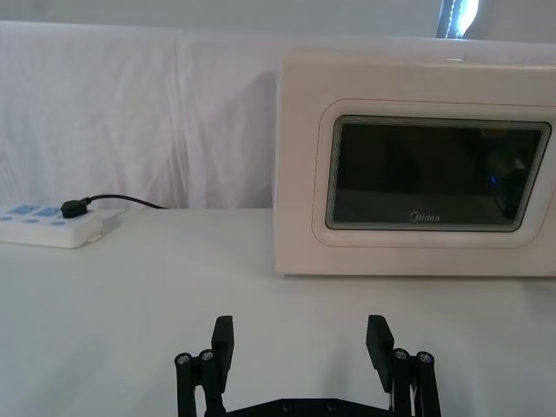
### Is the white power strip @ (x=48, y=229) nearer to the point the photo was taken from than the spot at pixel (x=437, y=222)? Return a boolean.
false

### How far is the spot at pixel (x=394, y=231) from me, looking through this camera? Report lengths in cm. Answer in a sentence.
The spot at pixel (x=394, y=231) is at a depth of 39.0 cm.

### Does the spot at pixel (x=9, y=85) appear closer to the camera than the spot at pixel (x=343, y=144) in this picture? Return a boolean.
false

